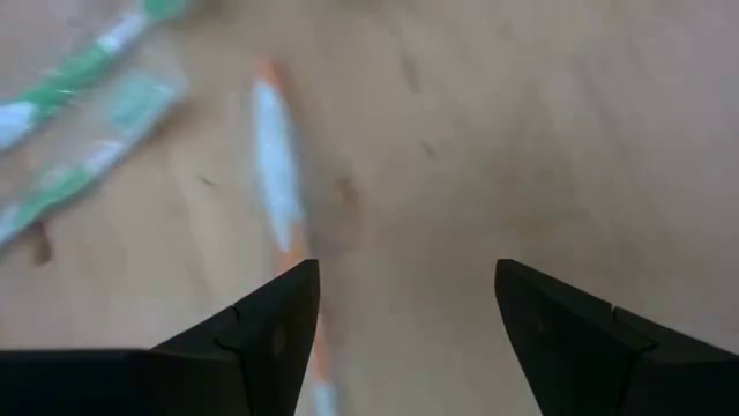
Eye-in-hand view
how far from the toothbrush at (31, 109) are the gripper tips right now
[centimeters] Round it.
20cm away.
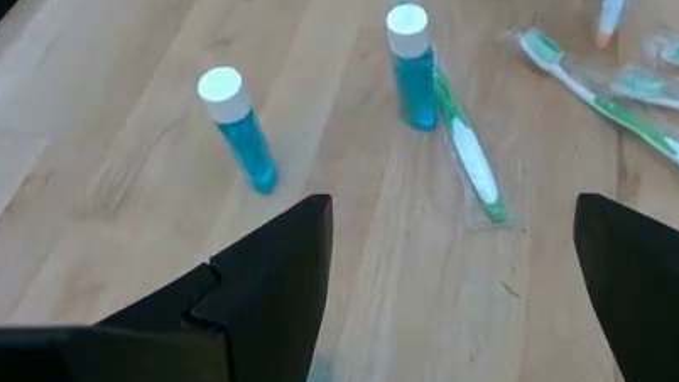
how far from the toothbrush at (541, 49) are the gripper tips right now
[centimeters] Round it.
30cm away.
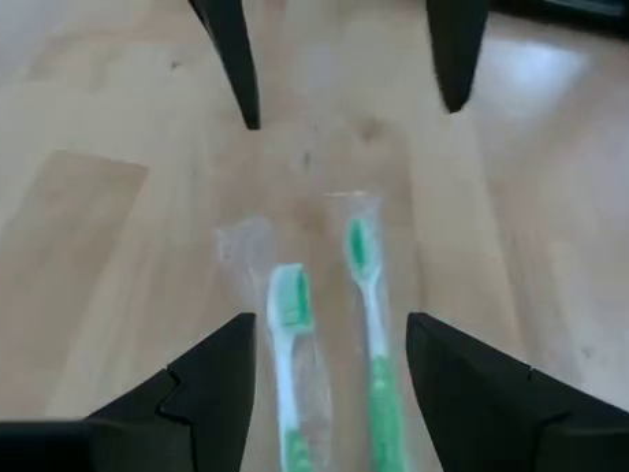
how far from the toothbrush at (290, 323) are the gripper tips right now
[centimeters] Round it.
8cm away.
